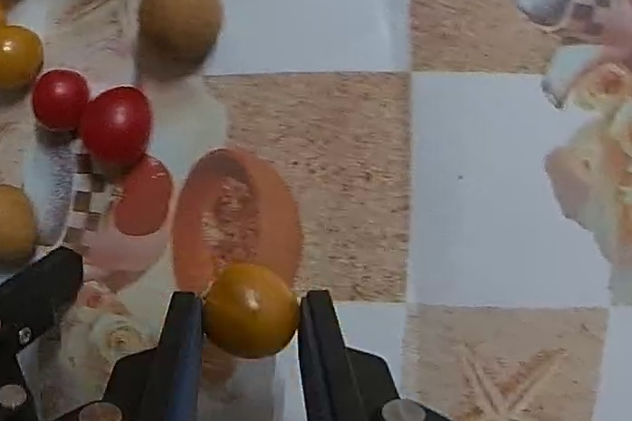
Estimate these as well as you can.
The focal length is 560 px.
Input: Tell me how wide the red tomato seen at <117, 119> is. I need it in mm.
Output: 21 mm
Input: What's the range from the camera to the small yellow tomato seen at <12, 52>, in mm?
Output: 175 mm
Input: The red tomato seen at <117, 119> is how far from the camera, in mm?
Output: 160 mm
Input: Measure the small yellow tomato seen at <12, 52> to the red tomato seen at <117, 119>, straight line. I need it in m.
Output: 0.05 m
